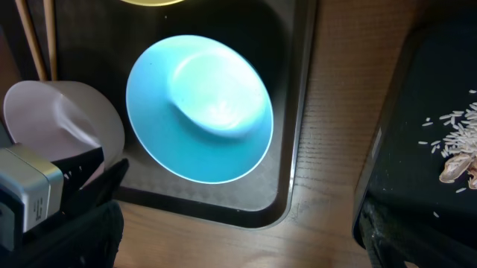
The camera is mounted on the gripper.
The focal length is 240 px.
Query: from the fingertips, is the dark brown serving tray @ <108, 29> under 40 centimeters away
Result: Yes
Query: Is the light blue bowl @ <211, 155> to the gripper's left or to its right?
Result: Left
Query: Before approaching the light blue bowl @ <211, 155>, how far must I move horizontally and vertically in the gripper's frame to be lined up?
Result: 2.4 centimeters to the left; 4.3 centimeters down
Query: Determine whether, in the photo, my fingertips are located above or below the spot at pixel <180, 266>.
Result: Above
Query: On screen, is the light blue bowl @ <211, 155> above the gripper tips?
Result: Yes
